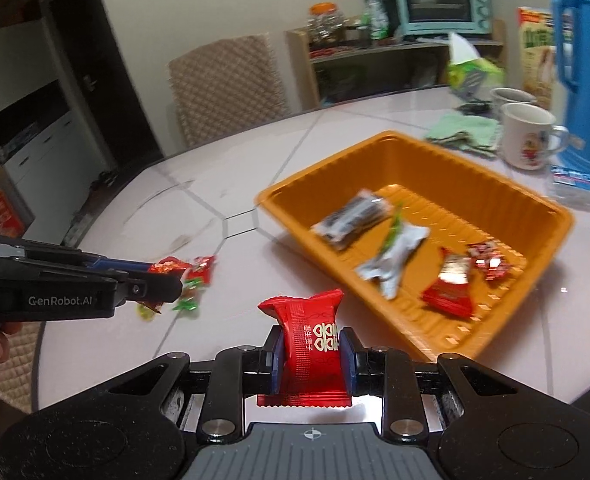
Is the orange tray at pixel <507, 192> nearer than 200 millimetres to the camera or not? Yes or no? No.
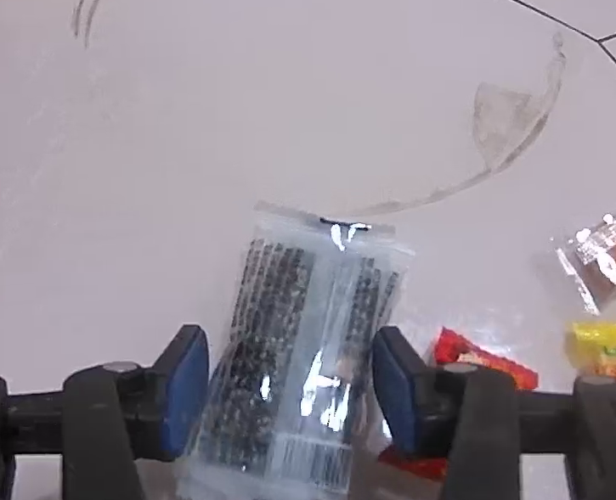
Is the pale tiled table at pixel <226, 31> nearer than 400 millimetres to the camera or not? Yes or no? Yes.
